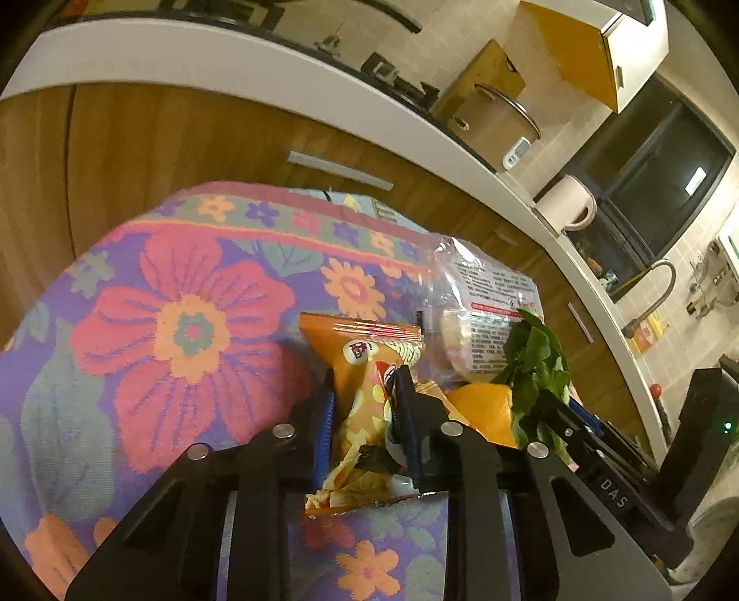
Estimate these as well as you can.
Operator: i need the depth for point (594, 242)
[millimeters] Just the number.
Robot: 1058
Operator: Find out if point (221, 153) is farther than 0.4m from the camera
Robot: no
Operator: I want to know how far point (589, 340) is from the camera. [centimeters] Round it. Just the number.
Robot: 65
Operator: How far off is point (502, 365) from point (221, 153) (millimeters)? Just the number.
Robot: 288
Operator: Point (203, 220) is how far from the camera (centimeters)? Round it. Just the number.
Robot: 16
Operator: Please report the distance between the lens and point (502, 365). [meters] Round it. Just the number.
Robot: 0.18
